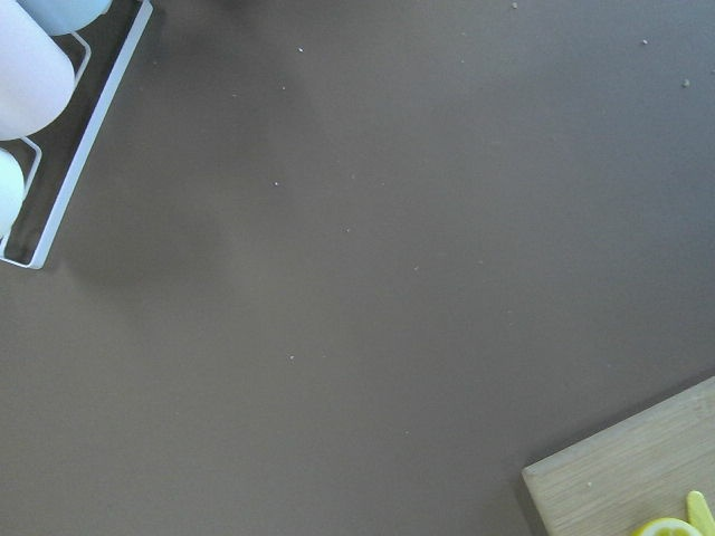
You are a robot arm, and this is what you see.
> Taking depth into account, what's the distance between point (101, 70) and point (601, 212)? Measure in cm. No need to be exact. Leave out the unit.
41
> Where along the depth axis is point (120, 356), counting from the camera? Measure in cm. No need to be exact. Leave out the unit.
39
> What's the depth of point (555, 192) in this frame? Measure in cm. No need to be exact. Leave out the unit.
41
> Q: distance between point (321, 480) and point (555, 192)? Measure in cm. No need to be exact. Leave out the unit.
29
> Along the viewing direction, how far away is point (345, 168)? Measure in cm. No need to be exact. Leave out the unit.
41
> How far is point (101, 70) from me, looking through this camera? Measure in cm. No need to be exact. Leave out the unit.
40
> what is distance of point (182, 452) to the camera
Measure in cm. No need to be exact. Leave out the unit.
38
